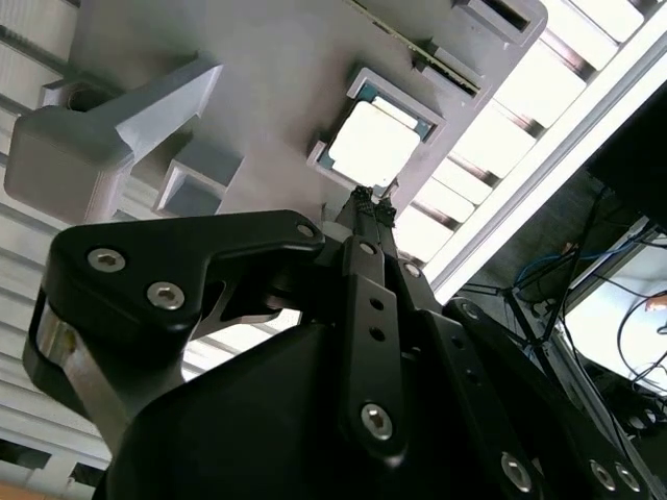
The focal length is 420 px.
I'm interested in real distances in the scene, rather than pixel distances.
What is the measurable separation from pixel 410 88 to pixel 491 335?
170 millimetres

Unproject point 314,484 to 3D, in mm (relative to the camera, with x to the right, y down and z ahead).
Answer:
(-2, 33, 57)

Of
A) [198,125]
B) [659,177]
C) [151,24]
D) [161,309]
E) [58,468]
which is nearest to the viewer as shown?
[161,309]

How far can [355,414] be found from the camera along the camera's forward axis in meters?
0.063

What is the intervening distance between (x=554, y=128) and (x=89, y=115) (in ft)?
0.826

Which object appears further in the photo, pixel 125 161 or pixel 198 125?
pixel 198 125

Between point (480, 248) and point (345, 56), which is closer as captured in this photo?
point (345, 56)

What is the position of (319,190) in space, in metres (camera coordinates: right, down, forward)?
(-0.008, -0.038, 0.272)

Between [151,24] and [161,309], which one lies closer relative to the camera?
[161,309]

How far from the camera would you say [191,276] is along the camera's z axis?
8.0 centimetres

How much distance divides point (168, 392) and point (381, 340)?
0.041m

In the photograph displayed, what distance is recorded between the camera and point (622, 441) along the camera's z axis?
3.027ft

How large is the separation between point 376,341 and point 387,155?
17.8 cm

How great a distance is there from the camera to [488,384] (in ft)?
0.274

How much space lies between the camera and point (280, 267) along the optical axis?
4.21 inches

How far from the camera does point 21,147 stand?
0.377 feet

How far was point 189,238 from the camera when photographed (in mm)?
90

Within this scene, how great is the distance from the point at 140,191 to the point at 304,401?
0.837 feet

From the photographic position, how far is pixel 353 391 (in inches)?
2.62

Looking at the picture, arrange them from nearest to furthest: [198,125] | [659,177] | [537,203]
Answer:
1. [198,125]
2. [537,203]
3. [659,177]

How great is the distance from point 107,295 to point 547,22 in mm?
254

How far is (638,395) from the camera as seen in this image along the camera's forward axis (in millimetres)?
1575

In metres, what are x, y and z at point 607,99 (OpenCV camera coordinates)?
(0.165, -0.089, 0.245)
